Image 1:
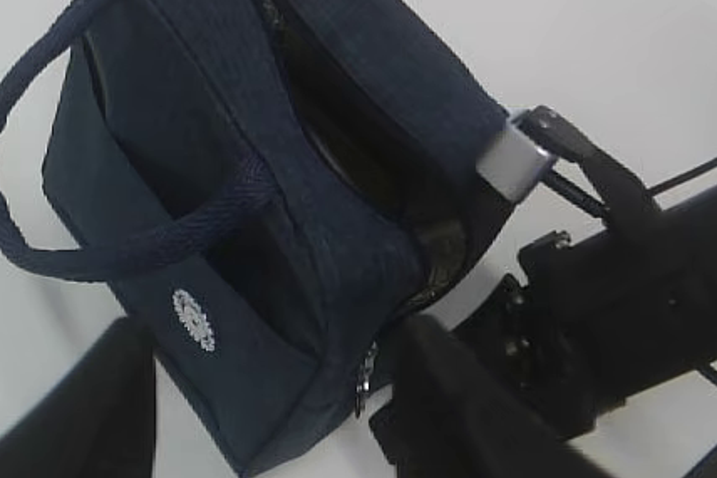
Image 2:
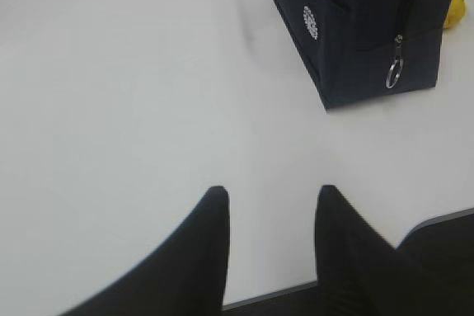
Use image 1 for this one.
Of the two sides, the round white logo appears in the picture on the left.
